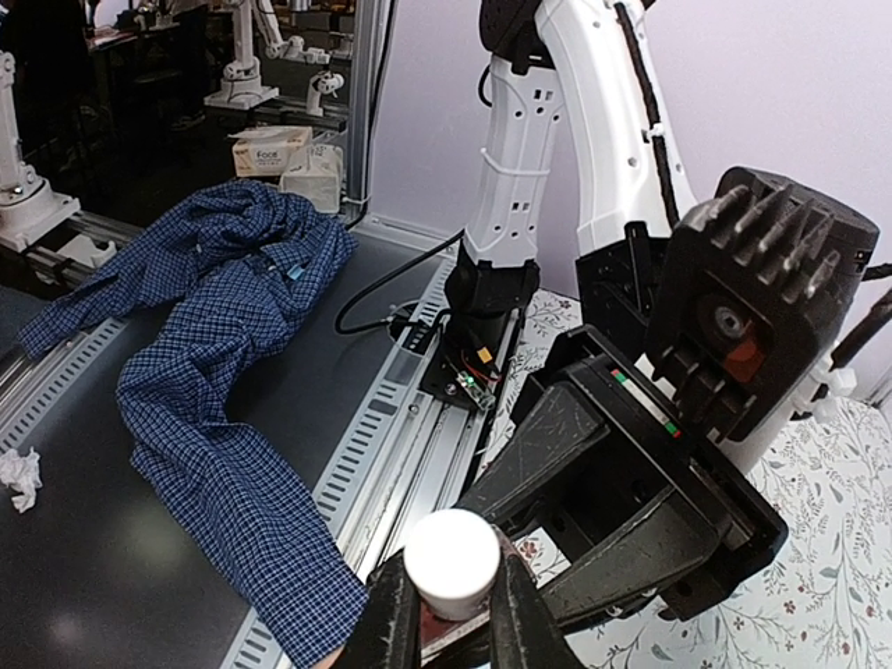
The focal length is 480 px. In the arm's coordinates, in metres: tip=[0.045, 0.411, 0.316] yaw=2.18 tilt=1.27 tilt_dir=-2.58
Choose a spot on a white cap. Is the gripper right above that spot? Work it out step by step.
White cap: pixel (450, 554)
Where the gripper would land: (454, 574)
Error right in the picture ≈ -0.005 m
Error up in the picture ≈ -0.005 m, after correcting for the viewing angle (in raw pixels, the point is above the landing spot)
Picture right, in the arm's axes = (cos(yaw), sin(yaw)) = (cos(2.18), sin(2.18)) = (-0.572, 0.820)
Picture up, in the arm's axes = (-sin(yaw), cos(yaw)) = (-0.820, -0.572)
Move = error right * picture right + error up * picture up = -0.005 * (-0.572, 0.820) + (-0.005) * (-0.820, -0.572) = (0.007, -0.001) m
New position = tip + move = (0.045, 0.411) + (0.007, -0.001) = (0.052, 0.410) m
Length of the move = sqrt(0.007^2 + (-0.001)^2) = 0.007 m
Lined up (within 0.02 m)? 0.007 < 0.02, so yes
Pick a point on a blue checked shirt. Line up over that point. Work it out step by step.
Blue checked shirt: pixel (220, 480)
Where the gripper would land: (454, 574)
Error right in the picture ≈ -0.155 m
Error up in the picture ≈ 0.140 m
Picture right, in the arm's axes = (cos(yaw), sin(yaw)) = (cos(2.18), sin(2.18)) = (-0.572, 0.820)
Picture up, in the arm's axes = (-sin(yaw), cos(yaw)) = (-0.820, -0.572)
Move = error right * picture right + error up * picture up = -0.155 * (-0.572, 0.820) + 0.140 * (-0.820, -0.572) = (-0.026, -0.207) m
New position = tip + move = (0.045, 0.411) + (-0.026, -0.207) = (0.019, 0.204) m
Length of the move = sqrt((-0.026)^2 + (-0.207)^2) = 0.209 m
Lined up already (within 0.02 m)? 0.209 >= 0.02, so no
